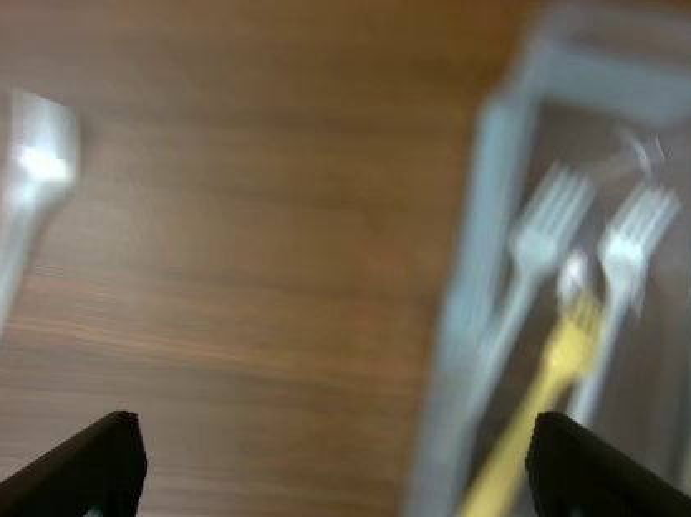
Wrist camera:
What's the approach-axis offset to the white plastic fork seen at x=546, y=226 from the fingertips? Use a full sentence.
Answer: The gripper's remaining advance to be level with the white plastic fork seen at x=546, y=226 is 21.4 cm.
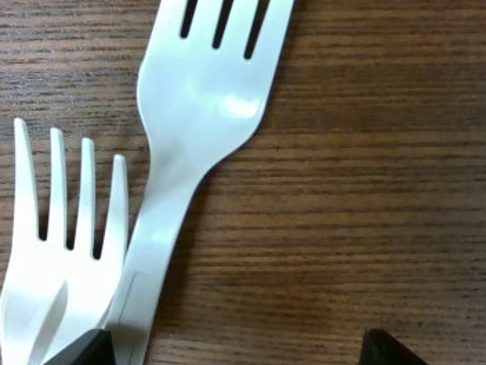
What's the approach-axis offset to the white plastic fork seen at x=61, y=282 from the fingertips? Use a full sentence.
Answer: The gripper's remaining advance to be level with the white plastic fork seen at x=61, y=282 is 1.4 cm.
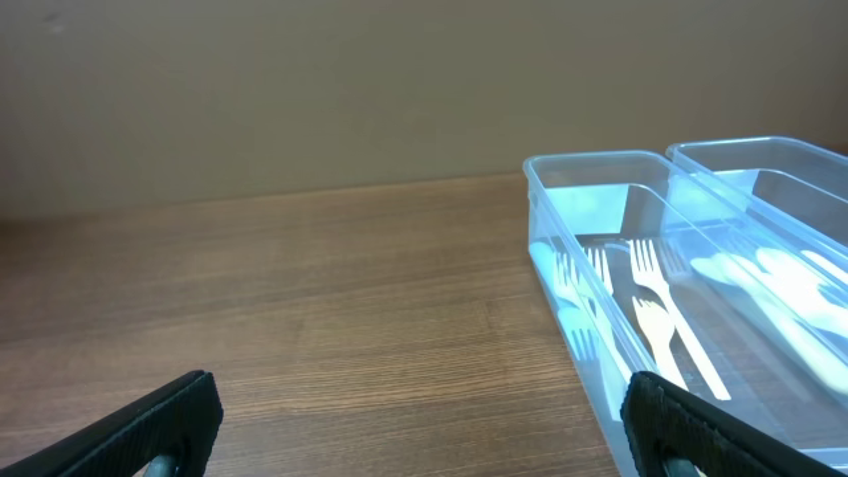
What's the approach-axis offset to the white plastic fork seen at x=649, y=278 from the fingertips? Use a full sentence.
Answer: The gripper's remaining advance to be level with the white plastic fork seen at x=649, y=278 is 27.1 cm.
